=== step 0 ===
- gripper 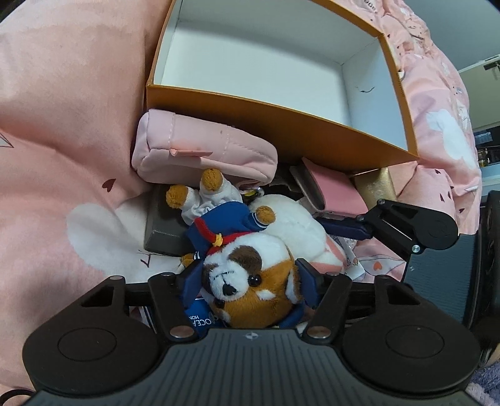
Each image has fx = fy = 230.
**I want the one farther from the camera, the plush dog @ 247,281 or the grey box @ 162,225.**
The grey box

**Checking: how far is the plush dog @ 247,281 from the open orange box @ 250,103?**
11.5 cm

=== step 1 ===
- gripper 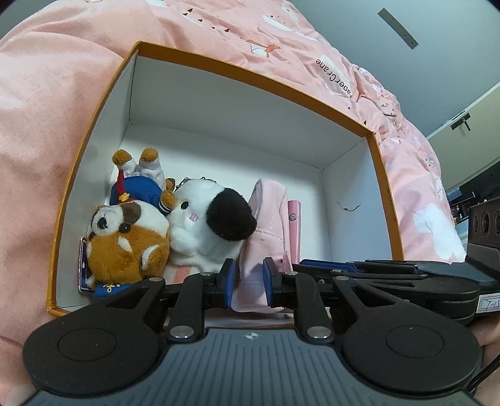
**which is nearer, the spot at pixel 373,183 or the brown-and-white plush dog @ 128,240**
The brown-and-white plush dog @ 128,240

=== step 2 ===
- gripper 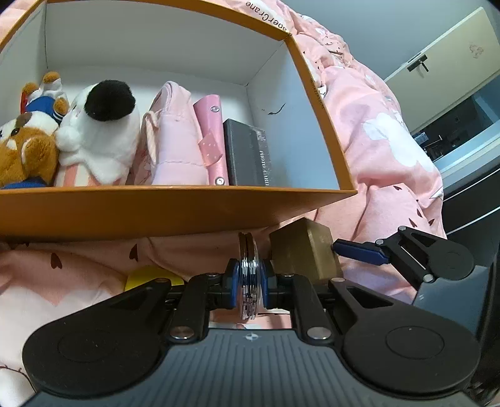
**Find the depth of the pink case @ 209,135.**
15.8 cm

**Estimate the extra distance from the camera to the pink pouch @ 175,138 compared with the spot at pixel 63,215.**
4.6 cm

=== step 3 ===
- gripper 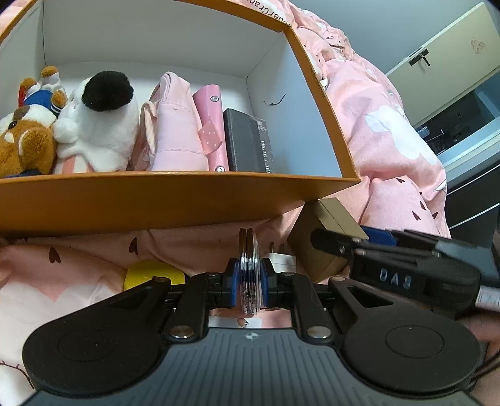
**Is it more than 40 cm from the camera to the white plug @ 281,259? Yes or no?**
No

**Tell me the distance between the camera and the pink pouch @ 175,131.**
13.5 cm

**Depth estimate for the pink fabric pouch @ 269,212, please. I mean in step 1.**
17.9 cm

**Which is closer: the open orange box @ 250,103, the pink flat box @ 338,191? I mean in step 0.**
The open orange box

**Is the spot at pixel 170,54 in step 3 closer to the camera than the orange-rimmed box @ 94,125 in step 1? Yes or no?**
No

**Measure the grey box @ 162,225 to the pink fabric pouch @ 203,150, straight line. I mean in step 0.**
6.5 cm

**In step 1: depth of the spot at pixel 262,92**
21.5 cm

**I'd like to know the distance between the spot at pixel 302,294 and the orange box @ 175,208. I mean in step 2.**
8.6 cm

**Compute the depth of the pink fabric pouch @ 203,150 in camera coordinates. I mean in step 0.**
14.5 cm

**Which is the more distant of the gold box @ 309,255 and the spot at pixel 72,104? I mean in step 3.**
The gold box @ 309,255

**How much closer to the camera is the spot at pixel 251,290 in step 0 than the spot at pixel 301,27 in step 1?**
71.0 cm

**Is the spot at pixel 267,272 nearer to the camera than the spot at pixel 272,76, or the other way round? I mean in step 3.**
The spot at pixel 267,272

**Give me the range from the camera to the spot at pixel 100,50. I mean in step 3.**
17.4 cm

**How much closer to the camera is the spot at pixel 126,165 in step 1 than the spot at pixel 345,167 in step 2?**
2.8 cm

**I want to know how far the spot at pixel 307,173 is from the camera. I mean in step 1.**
34.5 cm

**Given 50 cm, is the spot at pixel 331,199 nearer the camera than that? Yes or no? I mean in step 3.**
Yes

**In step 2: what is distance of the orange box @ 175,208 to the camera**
13.0 cm

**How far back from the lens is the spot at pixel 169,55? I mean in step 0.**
23.7 cm

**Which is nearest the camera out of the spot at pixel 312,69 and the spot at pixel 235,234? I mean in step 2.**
The spot at pixel 235,234

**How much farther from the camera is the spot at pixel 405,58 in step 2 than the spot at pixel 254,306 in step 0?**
132.0 cm

